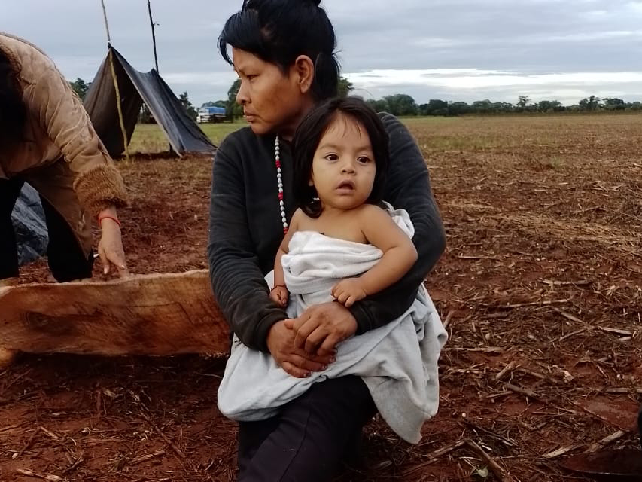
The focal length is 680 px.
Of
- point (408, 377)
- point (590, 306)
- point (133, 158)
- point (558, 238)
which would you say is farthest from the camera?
point (133, 158)

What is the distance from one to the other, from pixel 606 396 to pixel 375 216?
128cm

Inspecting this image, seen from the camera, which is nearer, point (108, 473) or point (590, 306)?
point (108, 473)

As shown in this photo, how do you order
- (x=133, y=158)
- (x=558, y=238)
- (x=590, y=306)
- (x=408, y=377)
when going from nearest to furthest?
(x=408, y=377), (x=590, y=306), (x=558, y=238), (x=133, y=158)

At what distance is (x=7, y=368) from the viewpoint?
8.69 feet

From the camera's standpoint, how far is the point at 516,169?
8.61m

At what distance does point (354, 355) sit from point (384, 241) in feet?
0.93

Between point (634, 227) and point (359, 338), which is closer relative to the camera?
point (359, 338)

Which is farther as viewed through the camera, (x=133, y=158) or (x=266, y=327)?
(x=133, y=158)

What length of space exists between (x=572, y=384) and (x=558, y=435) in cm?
40

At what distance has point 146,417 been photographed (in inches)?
89.6

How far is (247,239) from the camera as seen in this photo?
1939mm

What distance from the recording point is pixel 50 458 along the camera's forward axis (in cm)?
205

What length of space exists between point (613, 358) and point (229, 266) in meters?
1.66

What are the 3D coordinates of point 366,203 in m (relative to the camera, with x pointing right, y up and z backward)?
(0.12, 0.09, -1.71)

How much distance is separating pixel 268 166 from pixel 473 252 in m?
2.62

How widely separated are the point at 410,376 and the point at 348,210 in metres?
0.44

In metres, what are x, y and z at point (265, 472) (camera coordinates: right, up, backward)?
(-0.12, -0.50, -1.47)

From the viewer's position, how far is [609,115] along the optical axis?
4422 cm

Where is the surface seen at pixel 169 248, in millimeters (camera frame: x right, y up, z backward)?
(-1083, -51, -4857)

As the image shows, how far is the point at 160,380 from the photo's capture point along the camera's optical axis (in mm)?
2519

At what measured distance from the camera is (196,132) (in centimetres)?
1229

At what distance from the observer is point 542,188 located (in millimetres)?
6795
